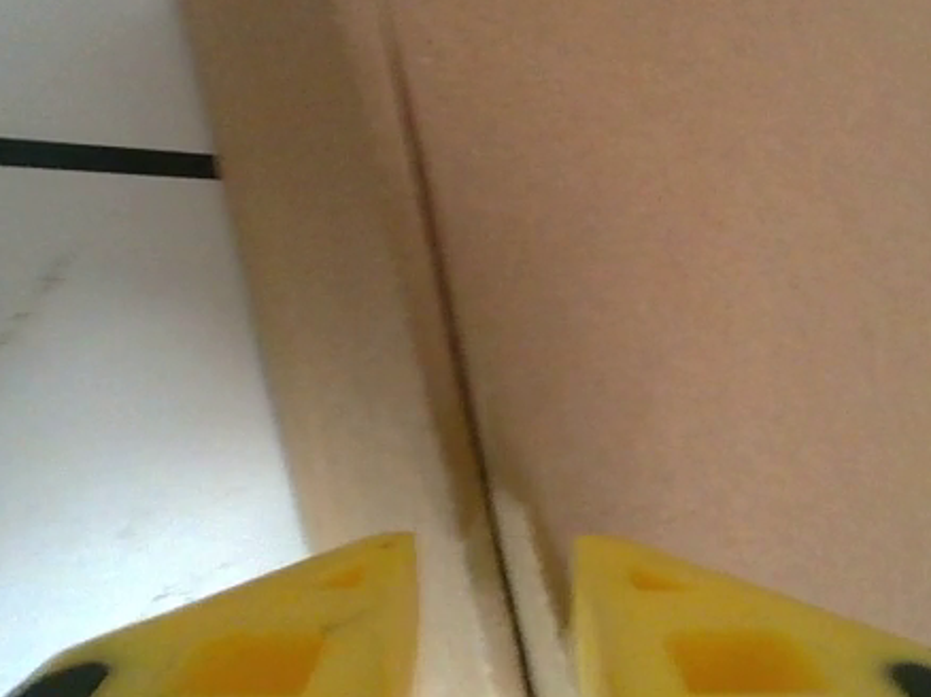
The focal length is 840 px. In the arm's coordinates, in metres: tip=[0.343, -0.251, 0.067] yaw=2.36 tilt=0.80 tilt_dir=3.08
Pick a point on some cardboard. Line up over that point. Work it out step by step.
Cardboard: at (604, 156)
Where the gripper would land: (457, 559)
Error right in the image ~ 0.024 m
Error up in the image ~ 0.051 m
Image right, in the arm's axes = (cos(yaw), sin(yaw)) = (cos(2.36), sin(2.36)) = (-0.710, 0.704)
Image up, in the arm's axes = (-sin(yaw), cos(yaw)) = (-0.704, -0.710)
Move = error right * image right + error up * image up = 0.024 * (-0.710, 0.704) + 0.051 * (-0.704, -0.710) = (-0.053, -0.019) m
New position = tip + move = (0.343, -0.251) + (-0.053, -0.019) = (0.290, -0.270) m
Distance to move = sqrt((-0.053)**2 + (-0.019)**2) = 0.056 m
Lined up already (within 0.02 m)? 0.056 >= 0.02, so no
